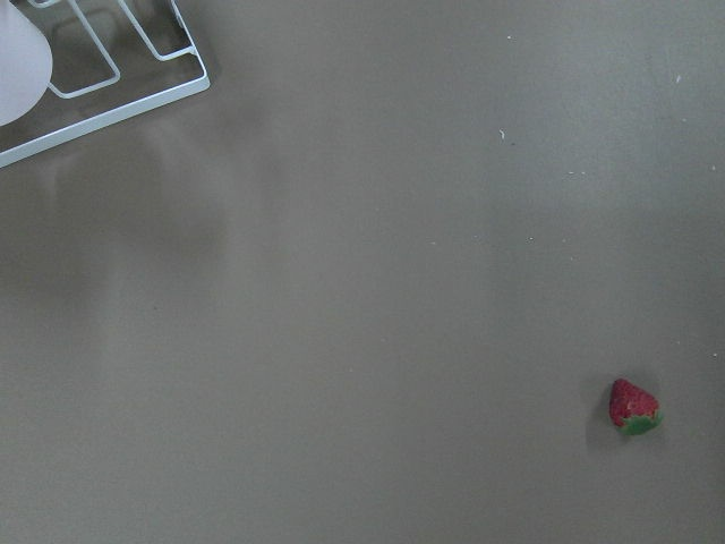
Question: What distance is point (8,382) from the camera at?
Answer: 33.9 centimetres

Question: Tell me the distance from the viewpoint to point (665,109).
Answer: 42.9 centimetres

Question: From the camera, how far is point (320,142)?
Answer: 39.4 centimetres

